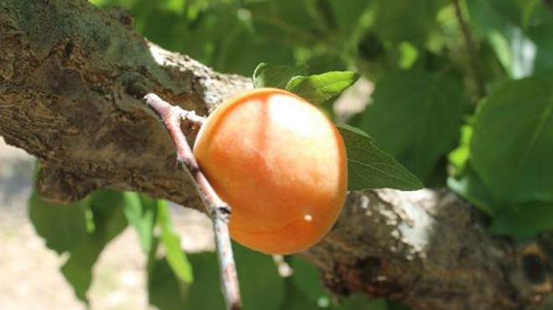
the green leaf at (416, 118) observed depth: 25.6 inches
camera range to the apricot at (274, 168): 14.4 inches
the spot at (388, 226) depth from viewpoint: 21.8 inches
sensor-to-spot at (256, 164) distance: 14.4 inches
estimated depth of the spot at (402, 122): 25.6 inches
distance from the green leaf at (416, 118) to the apricot at (274, 168): 11.7 inches
distance from camera to the spot at (501, 131): 23.2 inches
distance from the spot at (256, 164) to the spot at (402, 122): 11.6 inches
